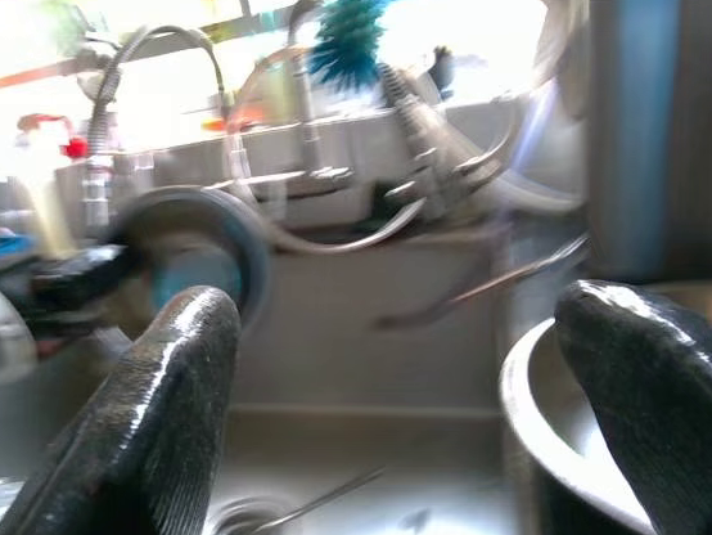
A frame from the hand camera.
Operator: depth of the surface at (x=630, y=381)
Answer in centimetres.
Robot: Somewhere near 7.9 centimetres.
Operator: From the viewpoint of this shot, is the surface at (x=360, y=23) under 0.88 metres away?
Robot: yes
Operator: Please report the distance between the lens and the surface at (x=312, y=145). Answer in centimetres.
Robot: The camera is 58.8 centimetres from the surface at (x=312, y=145).
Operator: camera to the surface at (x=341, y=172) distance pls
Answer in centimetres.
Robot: About 59.1 centimetres from the camera.
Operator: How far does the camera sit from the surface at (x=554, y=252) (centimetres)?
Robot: Its depth is about 42.6 centimetres.
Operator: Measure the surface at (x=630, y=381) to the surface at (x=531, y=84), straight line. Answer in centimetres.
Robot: Roughly 51.1 centimetres.
